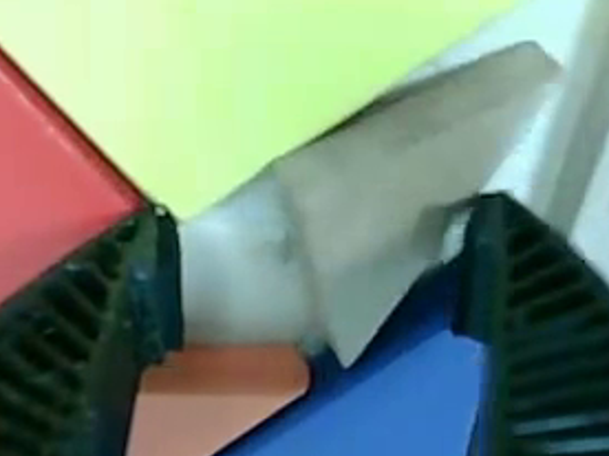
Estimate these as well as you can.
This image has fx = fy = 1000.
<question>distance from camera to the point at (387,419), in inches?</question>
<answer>6in</answer>
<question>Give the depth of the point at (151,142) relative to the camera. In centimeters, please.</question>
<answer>12cm</answer>
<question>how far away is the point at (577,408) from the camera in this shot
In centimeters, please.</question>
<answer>10cm</answer>
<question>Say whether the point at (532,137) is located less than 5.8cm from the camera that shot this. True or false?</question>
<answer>false</answer>
